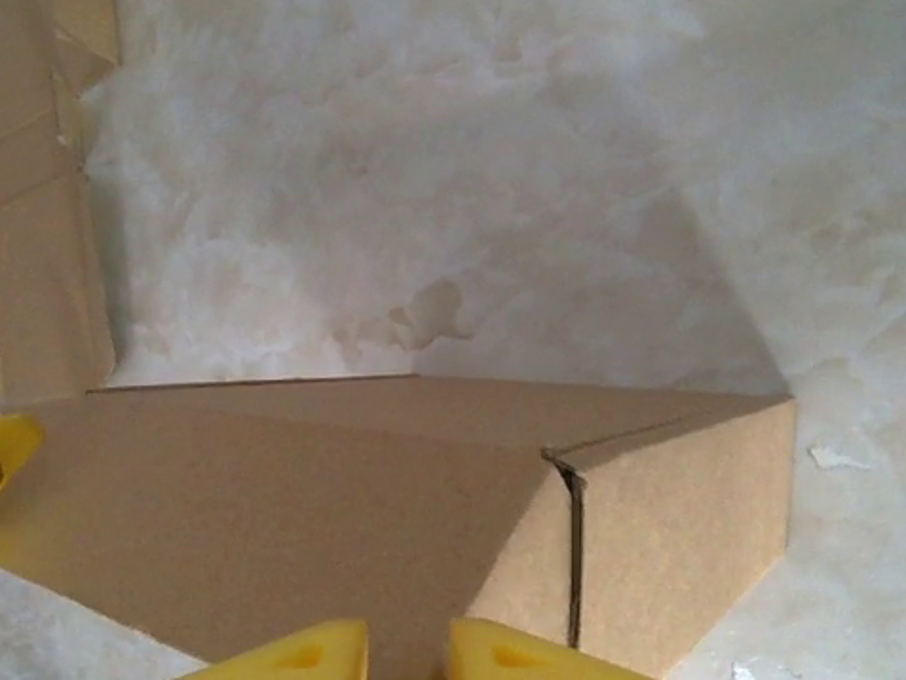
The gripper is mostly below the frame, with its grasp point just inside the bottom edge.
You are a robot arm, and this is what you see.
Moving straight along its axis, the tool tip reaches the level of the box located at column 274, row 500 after 51 mm.
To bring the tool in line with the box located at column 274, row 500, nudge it left.
